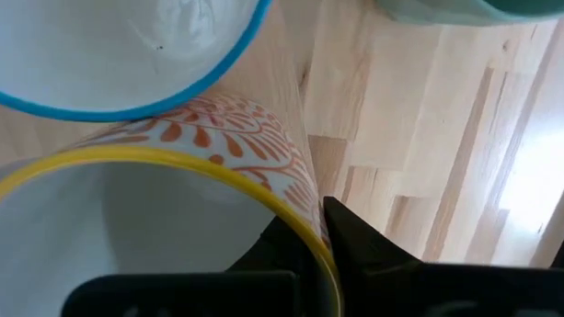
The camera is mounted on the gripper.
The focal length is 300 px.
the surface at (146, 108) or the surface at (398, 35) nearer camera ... The surface at (146, 108)
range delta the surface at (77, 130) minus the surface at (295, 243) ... 10.3 centimeters
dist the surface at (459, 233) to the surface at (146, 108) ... 29.7 centimeters
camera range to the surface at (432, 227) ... 27.2 centimeters
